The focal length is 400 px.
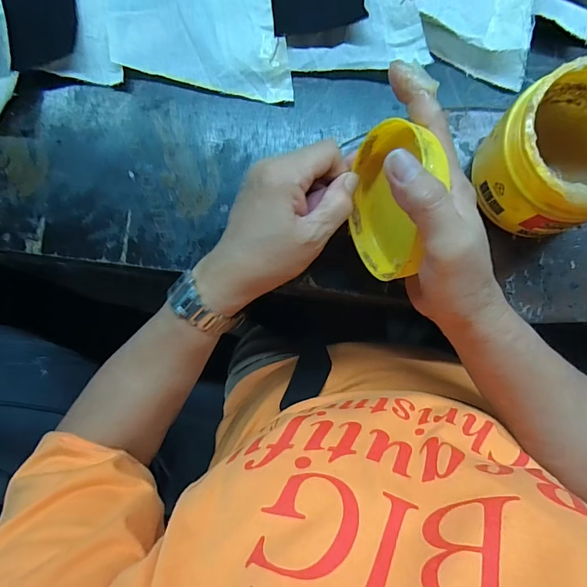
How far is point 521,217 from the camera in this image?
274mm

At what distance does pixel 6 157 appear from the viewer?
38.9 centimetres

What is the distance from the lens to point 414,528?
198mm

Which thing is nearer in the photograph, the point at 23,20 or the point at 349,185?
the point at 349,185

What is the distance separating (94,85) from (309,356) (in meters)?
0.323

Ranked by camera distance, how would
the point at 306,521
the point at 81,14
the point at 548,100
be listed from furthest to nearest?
the point at 81,14, the point at 548,100, the point at 306,521

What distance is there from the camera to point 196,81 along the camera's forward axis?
0.367 m

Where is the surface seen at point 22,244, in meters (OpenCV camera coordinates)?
(-0.255, -0.045, 0.385)

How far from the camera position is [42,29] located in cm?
37.5

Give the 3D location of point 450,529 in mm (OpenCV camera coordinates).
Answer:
(78, 118, 192)

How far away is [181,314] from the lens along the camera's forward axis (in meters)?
0.275

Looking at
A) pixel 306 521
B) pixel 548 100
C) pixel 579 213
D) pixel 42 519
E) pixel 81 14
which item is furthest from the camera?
pixel 81 14

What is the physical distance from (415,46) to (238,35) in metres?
0.151

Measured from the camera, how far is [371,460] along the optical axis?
0.227m

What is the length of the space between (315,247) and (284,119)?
0.532 feet

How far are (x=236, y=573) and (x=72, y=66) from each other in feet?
1.396

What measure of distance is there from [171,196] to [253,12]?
0.560ft

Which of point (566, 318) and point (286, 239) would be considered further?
point (566, 318)

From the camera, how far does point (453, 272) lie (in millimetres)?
213

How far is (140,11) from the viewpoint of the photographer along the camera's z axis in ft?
1.195

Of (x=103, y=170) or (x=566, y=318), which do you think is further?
(x=103, y=170)

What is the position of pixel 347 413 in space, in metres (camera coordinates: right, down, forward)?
(0.037, 0.082, 0.267)

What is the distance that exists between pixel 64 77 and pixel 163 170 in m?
0.123
